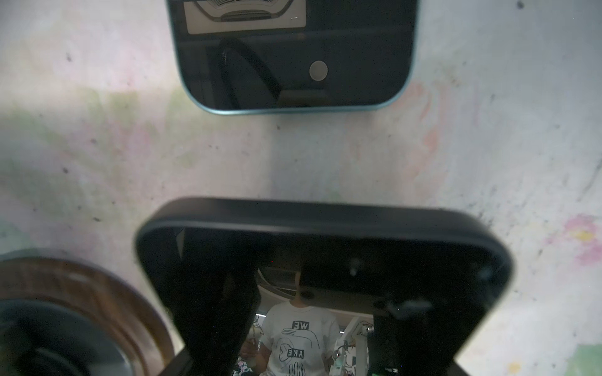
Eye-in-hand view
Query: How far forward of the tool tip is the phone at [266, 55], along the tool axis?
Result: 1.3 centimetres
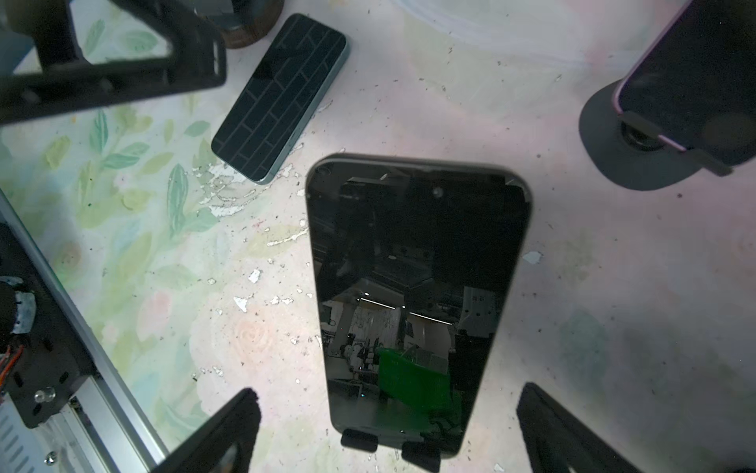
Query: How far forward of the tool tip is the black phone at [271, 112], along the tool axis?
[1] 6.6 centimetres
[2] 20.7 centimetres
[3] 11.7 centimetres
Result: [2] 20.7 centimetres
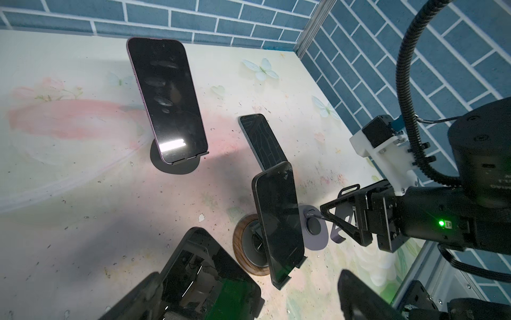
Query: How far forward of the tool tip is the black phone at [274, 190], along the tool axis?
[1] 7.6 centimetres
[2] 13.2 centimetres
[3] 4.3 centimetres
Result: [2] 13.2 centimetres
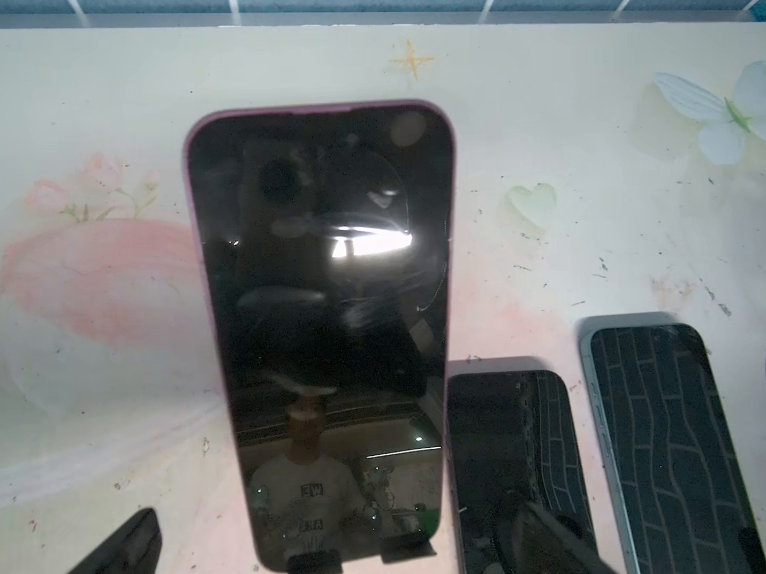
Query: How far forward of the tool tip is the wide dark phone at [321, 189], along the tool axis?
[1] 1.8 centimetres
[2] 2.6 centimetres
[3] 3.6 centimetres
Result: [3] 3.6 centimetres
